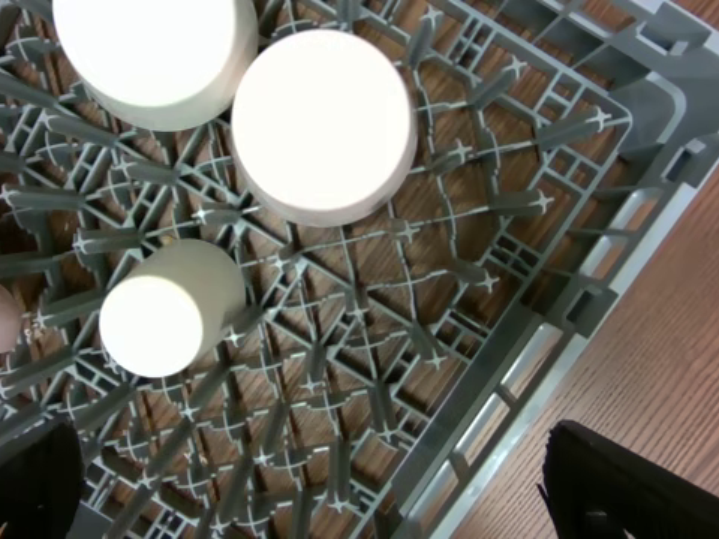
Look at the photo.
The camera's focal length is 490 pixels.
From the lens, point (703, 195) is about 37 cm away.
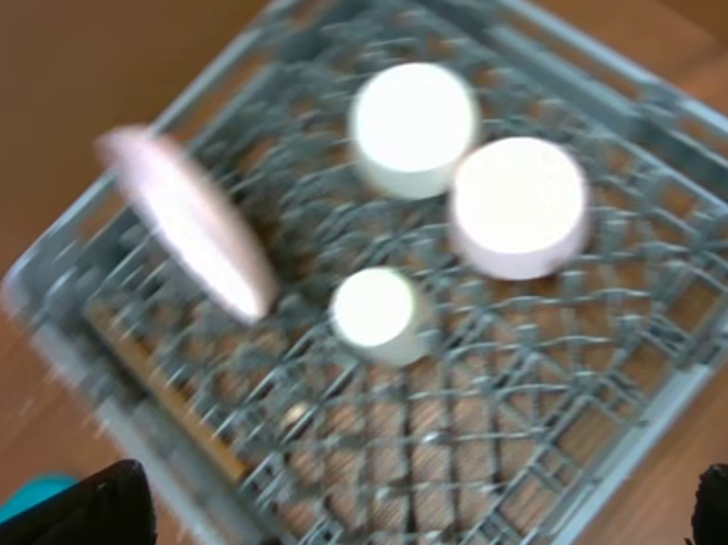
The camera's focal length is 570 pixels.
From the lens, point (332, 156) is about 59 cm away.
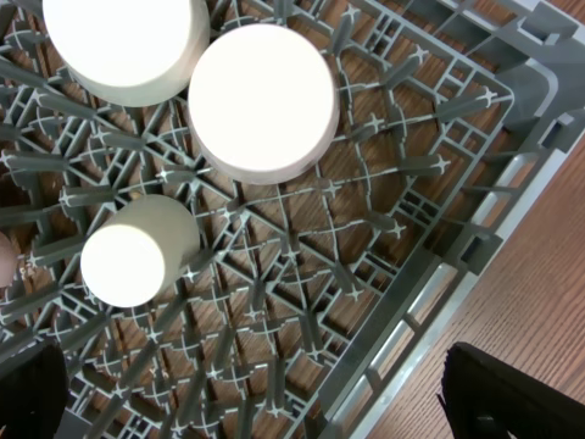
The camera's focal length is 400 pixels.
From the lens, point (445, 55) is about 34 cm away.
